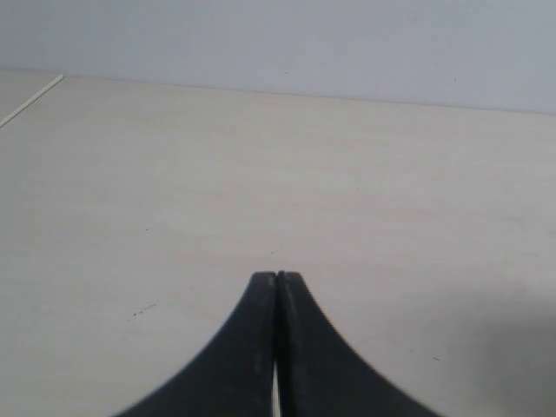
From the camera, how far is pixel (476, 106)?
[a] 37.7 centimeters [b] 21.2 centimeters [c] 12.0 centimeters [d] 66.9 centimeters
d
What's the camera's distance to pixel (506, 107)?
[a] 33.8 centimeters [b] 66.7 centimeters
b
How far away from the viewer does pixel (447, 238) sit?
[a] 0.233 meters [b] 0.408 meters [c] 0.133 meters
b
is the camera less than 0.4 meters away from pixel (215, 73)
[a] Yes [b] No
b
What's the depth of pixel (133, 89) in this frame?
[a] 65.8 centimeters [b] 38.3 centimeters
a
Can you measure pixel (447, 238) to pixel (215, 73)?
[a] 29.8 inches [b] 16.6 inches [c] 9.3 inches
b
